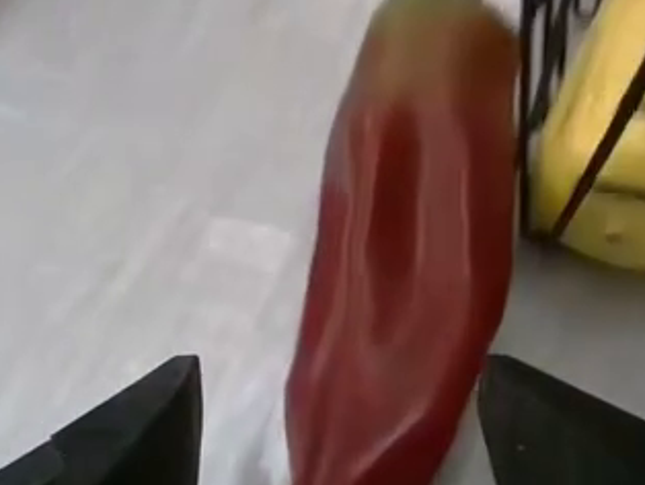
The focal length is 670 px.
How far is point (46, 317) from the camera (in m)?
0.15
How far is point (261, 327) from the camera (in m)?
0.15
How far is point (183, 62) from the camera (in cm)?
19.3
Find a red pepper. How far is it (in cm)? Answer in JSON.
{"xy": [418, 198], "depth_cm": 12.2}
